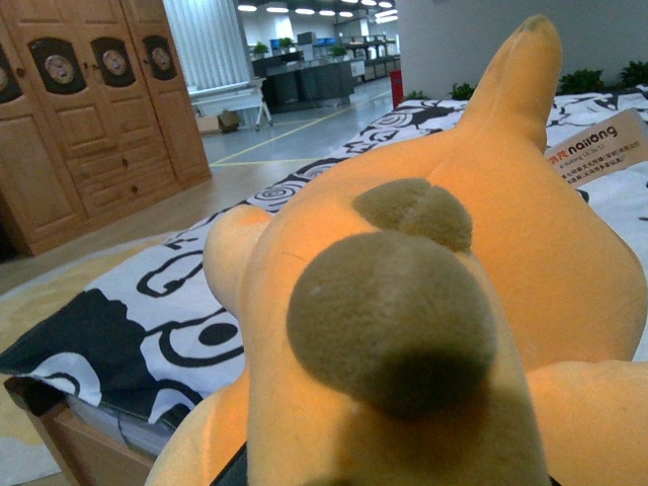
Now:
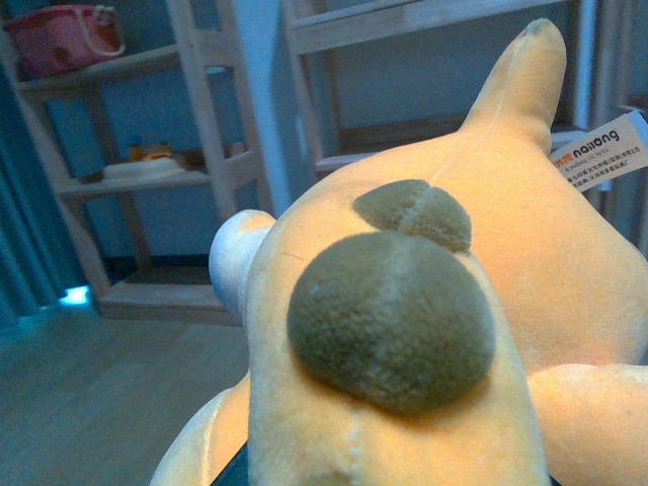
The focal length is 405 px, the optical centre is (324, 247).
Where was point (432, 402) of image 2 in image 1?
on the gripper
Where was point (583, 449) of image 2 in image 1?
moved
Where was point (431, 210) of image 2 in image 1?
moved
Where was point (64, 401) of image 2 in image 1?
hidden
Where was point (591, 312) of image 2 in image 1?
moved
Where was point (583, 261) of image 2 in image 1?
moved
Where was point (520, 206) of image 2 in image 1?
moved
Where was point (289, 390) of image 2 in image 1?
moved
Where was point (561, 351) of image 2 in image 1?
moved
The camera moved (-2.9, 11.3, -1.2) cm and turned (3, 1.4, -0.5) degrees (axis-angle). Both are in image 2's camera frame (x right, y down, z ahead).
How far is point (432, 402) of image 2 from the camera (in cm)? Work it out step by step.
Same point in image 1: it moves with the camera, so can't triangulate
Depth ~ 6.0 cm
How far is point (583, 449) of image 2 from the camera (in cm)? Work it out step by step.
Same point in image 1: it moved, so can't triangulate
Depth ~ 9.4 cm
